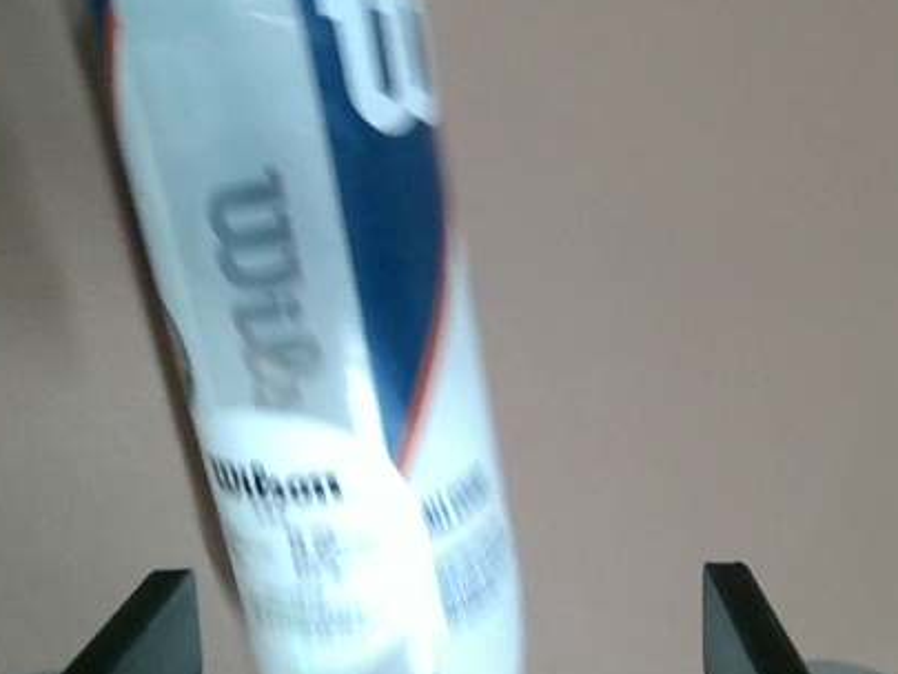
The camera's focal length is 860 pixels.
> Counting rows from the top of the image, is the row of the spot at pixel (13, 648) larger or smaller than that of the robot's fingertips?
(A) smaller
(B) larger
B
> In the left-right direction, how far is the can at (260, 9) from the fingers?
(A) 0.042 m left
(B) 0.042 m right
A
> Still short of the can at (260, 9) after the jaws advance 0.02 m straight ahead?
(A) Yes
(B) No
A
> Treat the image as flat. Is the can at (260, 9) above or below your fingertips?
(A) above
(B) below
A
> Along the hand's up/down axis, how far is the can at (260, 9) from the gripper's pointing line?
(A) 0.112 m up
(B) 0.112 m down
A
